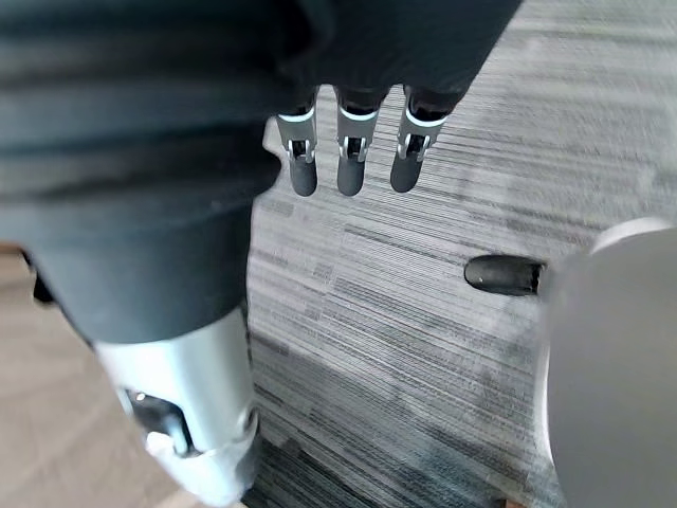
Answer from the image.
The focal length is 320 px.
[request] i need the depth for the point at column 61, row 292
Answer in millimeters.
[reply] 105
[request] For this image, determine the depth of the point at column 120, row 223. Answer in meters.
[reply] 0.084
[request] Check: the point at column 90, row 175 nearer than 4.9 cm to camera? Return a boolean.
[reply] False
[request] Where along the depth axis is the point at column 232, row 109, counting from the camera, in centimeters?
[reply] 6.1
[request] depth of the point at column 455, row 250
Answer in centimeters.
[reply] 59.1
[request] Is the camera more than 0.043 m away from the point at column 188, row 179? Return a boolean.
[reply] True
